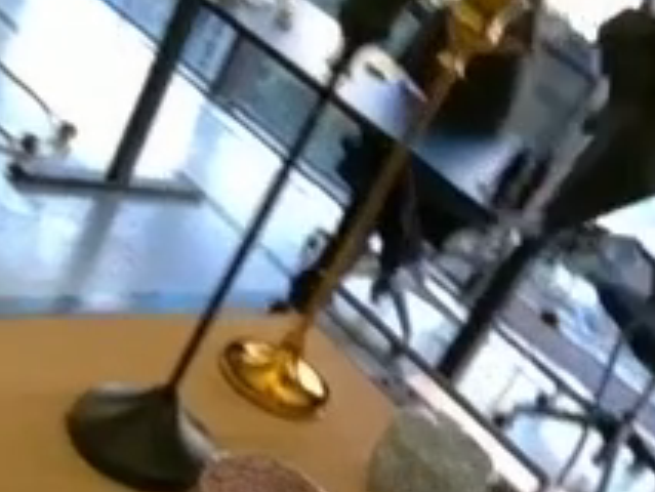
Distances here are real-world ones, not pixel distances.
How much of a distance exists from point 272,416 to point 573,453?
2803mm

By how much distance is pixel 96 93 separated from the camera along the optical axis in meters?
3.860

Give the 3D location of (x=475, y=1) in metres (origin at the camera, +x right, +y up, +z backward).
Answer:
(0.071, 0.114, -0.487)

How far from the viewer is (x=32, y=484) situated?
394 mm

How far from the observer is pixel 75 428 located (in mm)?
432

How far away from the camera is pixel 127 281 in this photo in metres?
2.818

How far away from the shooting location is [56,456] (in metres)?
0.415

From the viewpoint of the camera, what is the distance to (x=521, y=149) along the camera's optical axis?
257.2 cm

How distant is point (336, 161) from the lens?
355.9cm

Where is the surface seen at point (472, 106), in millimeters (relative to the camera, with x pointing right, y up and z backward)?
(373, 351, -2598)

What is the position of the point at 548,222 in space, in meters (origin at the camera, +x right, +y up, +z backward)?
(0.089, 0.009, -0.401)

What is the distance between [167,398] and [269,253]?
2.999 m

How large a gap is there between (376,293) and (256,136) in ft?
4.053

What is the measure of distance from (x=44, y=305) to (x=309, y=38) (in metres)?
0.978

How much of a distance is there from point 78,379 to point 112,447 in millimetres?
62

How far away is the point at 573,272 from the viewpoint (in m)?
2.651

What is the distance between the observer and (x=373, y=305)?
3302mm
